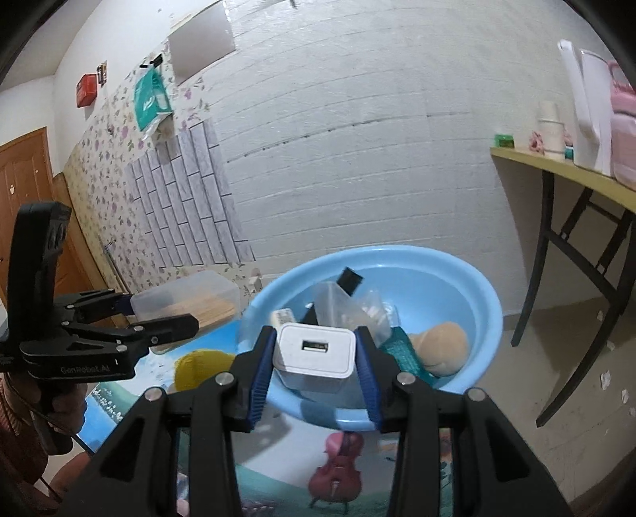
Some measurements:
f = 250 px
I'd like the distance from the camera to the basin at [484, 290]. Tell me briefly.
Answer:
It's 7.4 inches away.
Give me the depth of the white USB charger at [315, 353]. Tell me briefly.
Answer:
Estimated at 4.3 inches.
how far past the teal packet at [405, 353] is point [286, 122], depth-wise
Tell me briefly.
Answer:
Something like 19.0 inches.
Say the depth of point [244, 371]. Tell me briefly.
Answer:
Its depth is about 3.2 inches.
